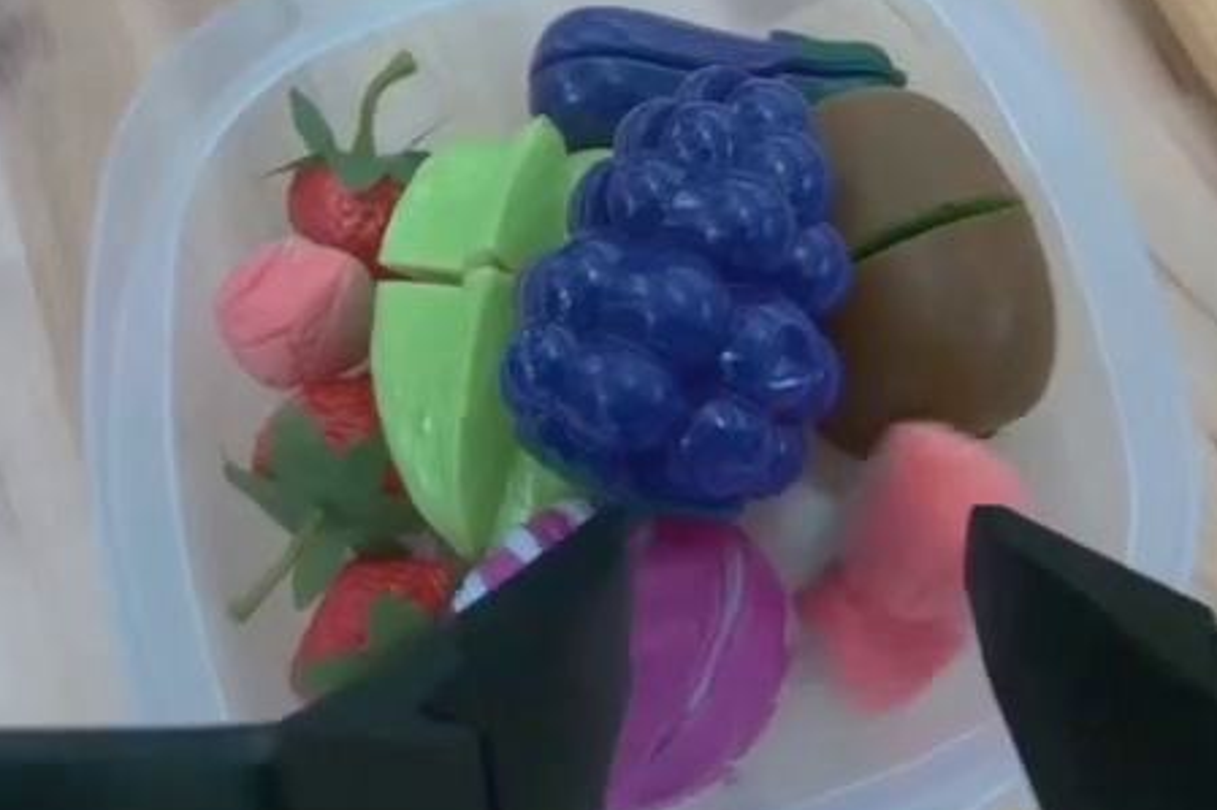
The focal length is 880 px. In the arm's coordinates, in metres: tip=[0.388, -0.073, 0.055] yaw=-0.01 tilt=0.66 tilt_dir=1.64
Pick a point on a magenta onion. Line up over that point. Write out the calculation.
Magenta onion: at (692, 656)
Spot straight below the gripper: (796, 574)
Error right in the image ~ -0.016 m
Error up in the image ~ -0.014 m
Image right, in the arm's axes = (cos(yaw), sin(yaw)) = (cos(-0.01), sin(-0.01)) = (1.000, -0.010)
Image up, in the arm's axes = (-sin(yaw), cos(yaw)) = (0.010, 1.000)
Move = error right * image right + error up * image up = -0.016 * (1.000, -0.010) + (-0.014) * (0.010, 1.000) = (-0.016, -0.014) m
Target = tip + move = (0.388, -0.073) + (-0.016, -0.014) = (0.372, -0.087) m
Distance to move = sqrt((-0.016)**2 + (-0.014)**2) = 0.021 m
Lined up to begin with (within 0.02 m)? 0.021 >= 0.02, so no
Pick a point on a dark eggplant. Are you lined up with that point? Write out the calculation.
Dark eggplant: at (659, 60)
Spot straight below the gripper: (796, 574)
Error right in the image ~ -0.024 m
Error up in the image ~ 0.095 m
Image right, in the arm's axes = (cos(yaw), sin(yaw)) = (cos(-0.01), sin(-0.01)) = (1.000, -0.010)
Image up, in the arm's axes = (-sin(yaw), cos(yaw)) = (0.010, 1.000)
Move = error right * image right + error up * image up = -0.024 * (1.000, -0.010) + 0.095 * (0.010, 1.000) = (-0.023, 0.095) m
Target = tip + move = (0.388, -0.073) + (-0.023, 0.095) = (0.365, 0.022) m
Distance to move = sqrt((-0.023)**2 + 0.095**2) = 0.098 m
Lined up (within 0.02 m)? 0.098 >= 0.02, so no
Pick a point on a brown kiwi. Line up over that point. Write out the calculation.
Brown kiwi: at (950, 277)
Spot straight below the gripper: (796, 574)
Error right in the image ~ 0.024 m
Error up in the image ~ 0.041 m
Image right, in the arm's axes = (cos(yaw), sin(yaw)) = (cos(-0.01), sin(-0.01)) = (1.000, -0.010)
Image up, in the arm's axes = (-sin(yaw), cos(yaw)) = (0.010, 1.000)
Move = error right * image right + error up * image up = 0.024 * (1.000, -0.010) + 0.041 * (0.010, 1.000) = (0.024, 0.041) m
Target = tip + move = (0.388, -0.073) + (0.024, 0.041) = (0.412, -0.032) m
Distance to move = sqrt(0.024**2 + 0.041**2) = 0.048 m
Lined up to begin with (within 0.02 m)? 0.048 >= 0.02, so no
